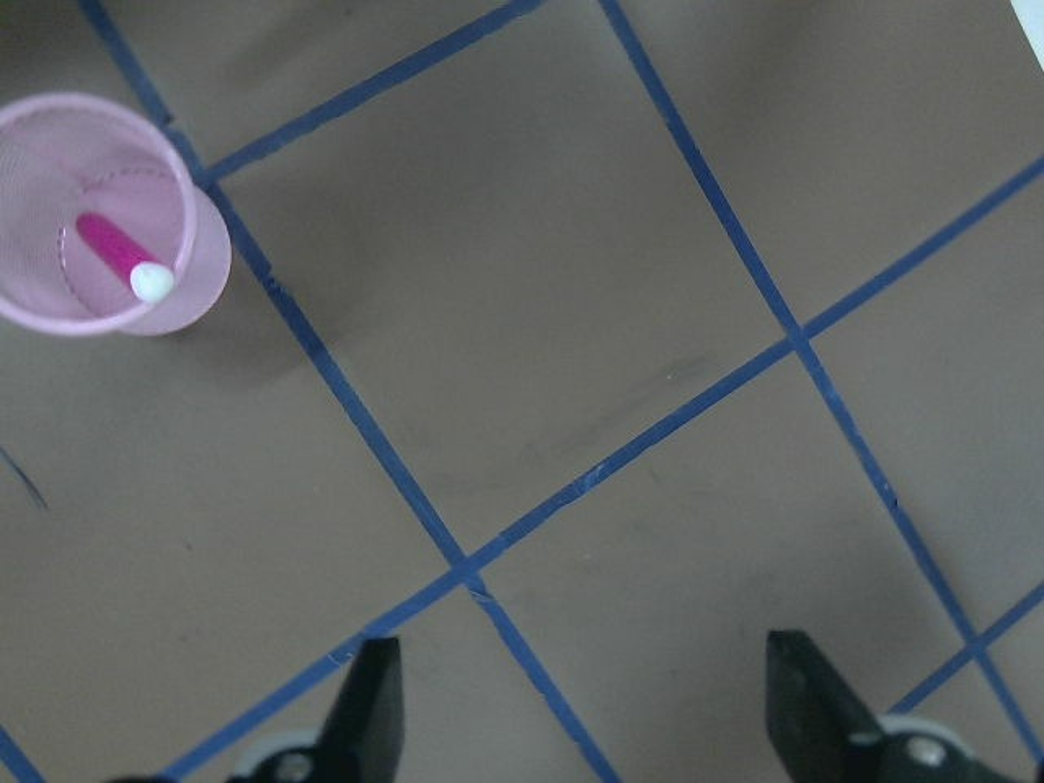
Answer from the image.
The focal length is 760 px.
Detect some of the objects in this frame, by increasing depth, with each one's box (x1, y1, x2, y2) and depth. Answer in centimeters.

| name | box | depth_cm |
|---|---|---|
| pink marker | [75, 212, 175, 303] | 27.6 |
| pink plastic cup | [0, 93, 230, 336] | 32.7 |

